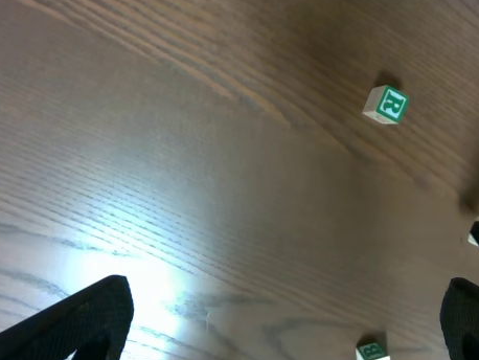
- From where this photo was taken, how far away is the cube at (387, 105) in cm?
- It's 34.0 centimeters away.
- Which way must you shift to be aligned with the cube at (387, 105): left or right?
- right
